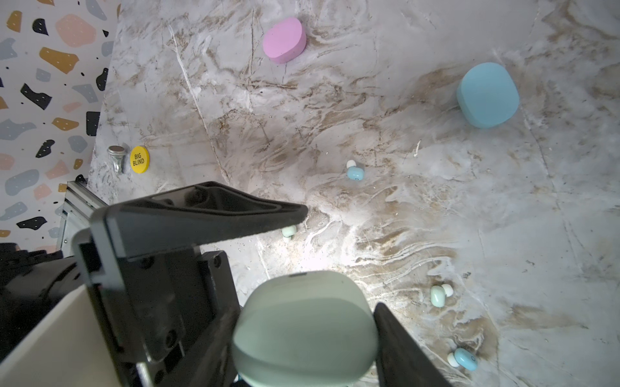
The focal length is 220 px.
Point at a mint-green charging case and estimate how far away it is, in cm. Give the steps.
Position in the image: (304, 330)
Edges: (234, 328), (376, 328)
Apparent span = 376 − 234 = 142 px
Real span ≈ 5.5 cm
Depth = focal length × real span / apparent span = 220 × 5.5 / 142 = 8.5 cm
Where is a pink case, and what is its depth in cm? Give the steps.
Position in the image: (284, 40)
Edges: (264, 52), (304, 30)
Apparent span = √((304 − 264)² + (52 − 30)²) = 46 px
Real span ≈ 6.0 cm
Depth = focal length × real span / apparent span = 220 × 6.0 / 46 = 28.7 cm
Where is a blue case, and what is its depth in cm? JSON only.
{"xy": [488, 95], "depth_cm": 21.4}
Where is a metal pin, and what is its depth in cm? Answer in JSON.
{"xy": [115, 154], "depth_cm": 43.0}
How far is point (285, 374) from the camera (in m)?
0.08
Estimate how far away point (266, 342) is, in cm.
8.2
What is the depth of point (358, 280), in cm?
28.8
